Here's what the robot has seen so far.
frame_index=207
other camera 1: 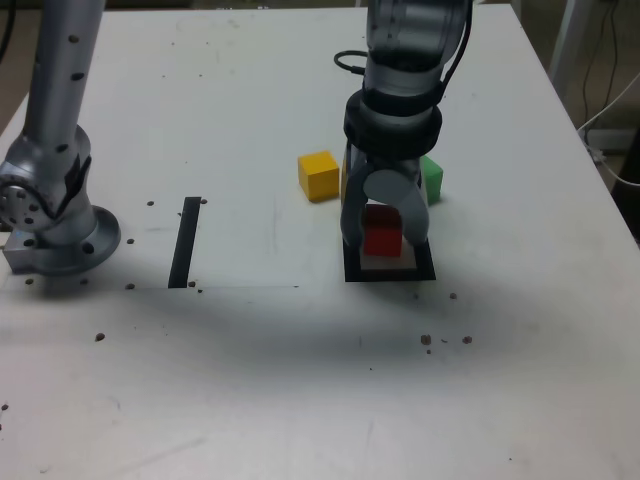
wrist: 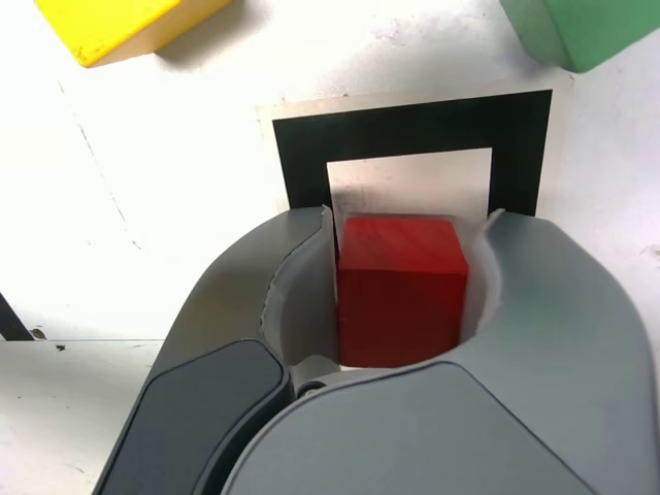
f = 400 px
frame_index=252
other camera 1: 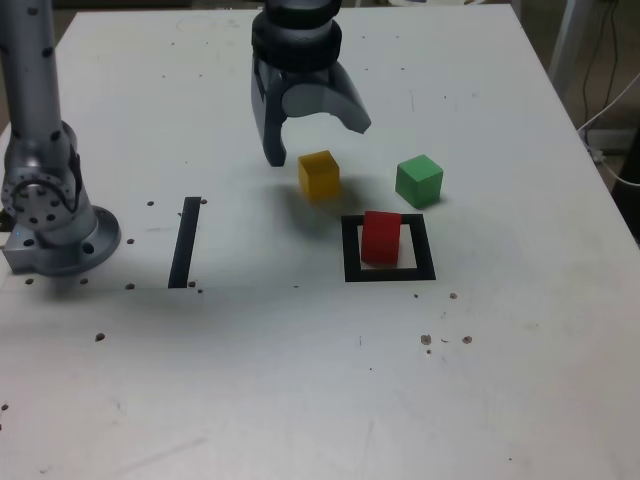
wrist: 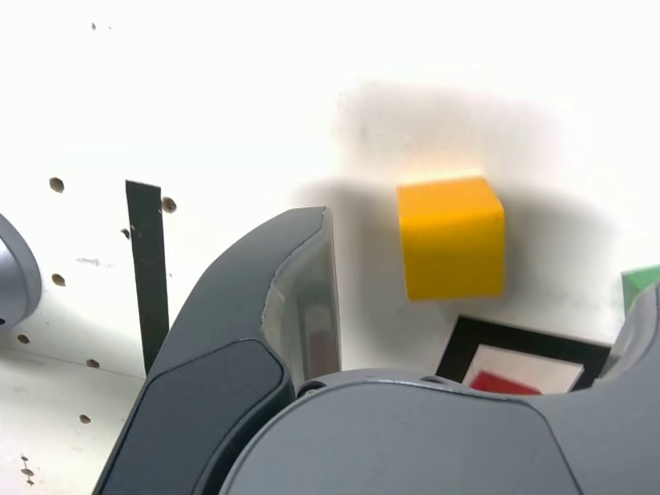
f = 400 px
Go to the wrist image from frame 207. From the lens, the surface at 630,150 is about 14 cm away.
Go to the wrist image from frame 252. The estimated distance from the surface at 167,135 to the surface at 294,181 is 7 cm.
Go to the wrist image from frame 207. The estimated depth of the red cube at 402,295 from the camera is 12 cm.
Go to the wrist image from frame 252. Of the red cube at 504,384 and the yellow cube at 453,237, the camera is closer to the yellow cube.
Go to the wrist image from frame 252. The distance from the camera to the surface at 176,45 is 18 cm.
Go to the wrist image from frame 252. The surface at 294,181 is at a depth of 20 cm.
